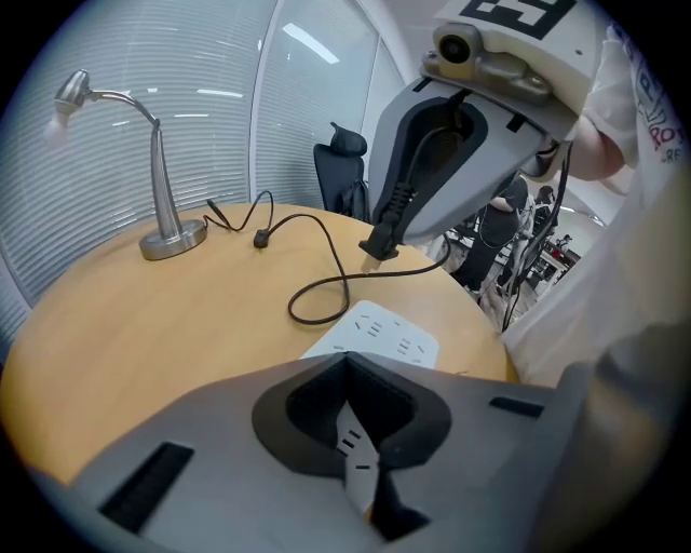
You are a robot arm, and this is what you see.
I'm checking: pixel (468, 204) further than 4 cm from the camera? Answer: yes
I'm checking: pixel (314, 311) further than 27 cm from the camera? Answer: no
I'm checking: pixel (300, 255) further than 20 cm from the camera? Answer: yes
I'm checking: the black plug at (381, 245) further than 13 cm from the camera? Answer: no
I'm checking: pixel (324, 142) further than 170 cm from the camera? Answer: no
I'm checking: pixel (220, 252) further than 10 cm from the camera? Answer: yes
